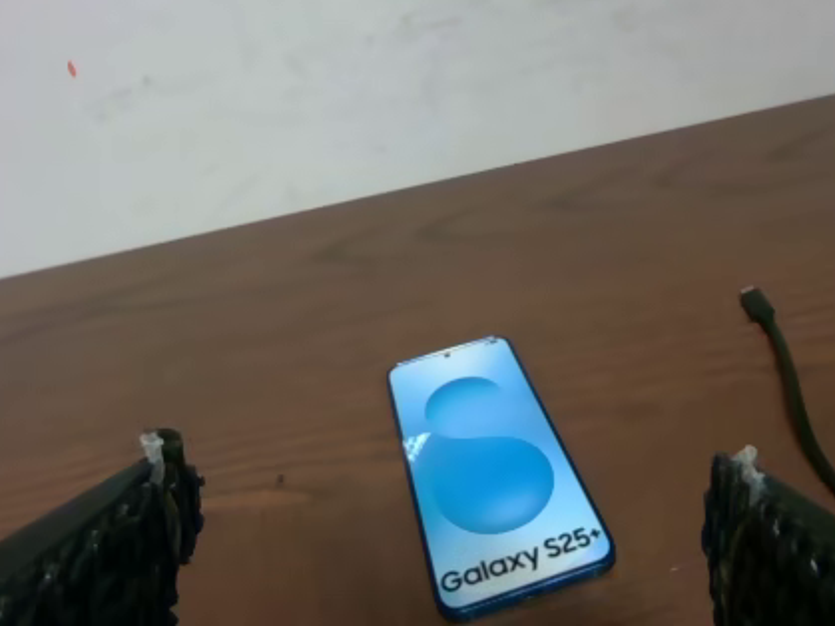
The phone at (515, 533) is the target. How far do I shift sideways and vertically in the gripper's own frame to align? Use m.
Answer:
0.026 right, 0.147 down
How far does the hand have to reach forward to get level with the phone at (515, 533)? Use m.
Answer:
0.123
